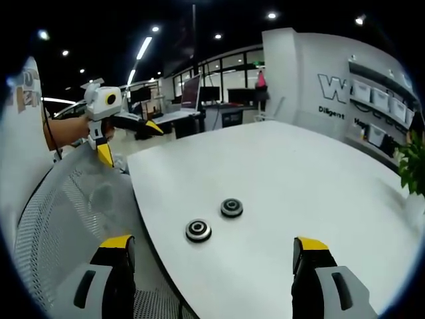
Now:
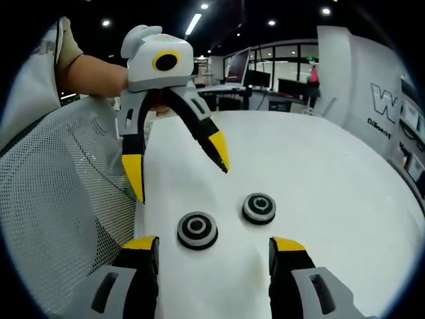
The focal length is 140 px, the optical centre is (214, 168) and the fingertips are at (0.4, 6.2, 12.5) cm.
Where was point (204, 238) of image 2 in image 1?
[204, 233]
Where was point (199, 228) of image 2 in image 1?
[199, 228]
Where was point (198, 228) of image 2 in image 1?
[199, 228]
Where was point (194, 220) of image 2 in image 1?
[196, 224]
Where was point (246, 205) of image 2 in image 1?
[223, 207]
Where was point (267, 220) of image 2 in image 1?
[238, 214]
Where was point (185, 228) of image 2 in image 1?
[191, 230]
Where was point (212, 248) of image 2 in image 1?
[210, 239]
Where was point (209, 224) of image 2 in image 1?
[205, 225]
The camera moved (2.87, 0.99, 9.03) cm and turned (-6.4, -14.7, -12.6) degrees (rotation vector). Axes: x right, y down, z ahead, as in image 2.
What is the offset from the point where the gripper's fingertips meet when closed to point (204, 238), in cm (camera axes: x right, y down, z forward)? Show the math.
In image 1: (204, 233)
Lens distortion: too large to triangulate
Depth by eye ~ 12.6 cm
Right of the camera ~ -1.0 cm
Down from the camera ~ 6.9 cm
From the fingertips = (right, down, depth) - fingertips = (-1.0, 6.9, 12.6) - (0.4, 6.2, 12.5) = (-1.4, 0.7, 0.1) cm
Between the fingers? yes
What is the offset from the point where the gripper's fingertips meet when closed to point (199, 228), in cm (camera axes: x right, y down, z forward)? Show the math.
In image 1: (199, 228)
Lens distortion: small
With the camera's turn undone = (199, 228) rotated by (6.4, 14.7, 12.6) degrees = (224, 209)
Disparity in x = 224 - 199 = 25 px
Pixels from centre = 224 - 214 = 10 px
Depth = (focal length * move right - pixels from centre * move ahead) / disparity = (140 * 2.87 - 10 * 9.03) / 25 = (401.8 - 90.3) / 25 = 311.5 / 25 = 12.5 cm
Right of the camera ~ -1.4 cm
Down from the camera ~ 5.7 cm
From the fingertips = (right, down, depth) - fingertips = (-1.4, 5.7, 12.5) - (0.4, 6.2, 12.5) = (-1.8, -0.5, 0.0) cm
Between the fingers? yes
